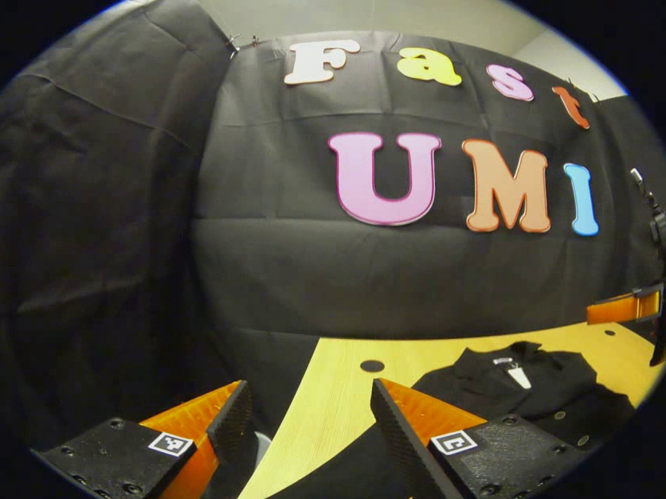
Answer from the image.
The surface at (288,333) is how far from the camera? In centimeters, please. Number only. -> 68.1
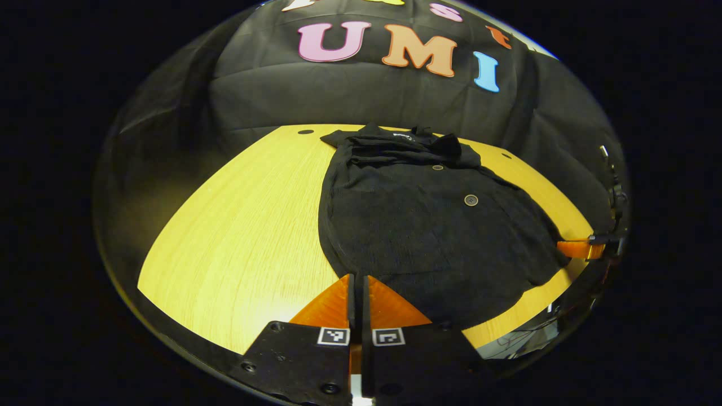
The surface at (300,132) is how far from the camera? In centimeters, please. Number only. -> 51.6
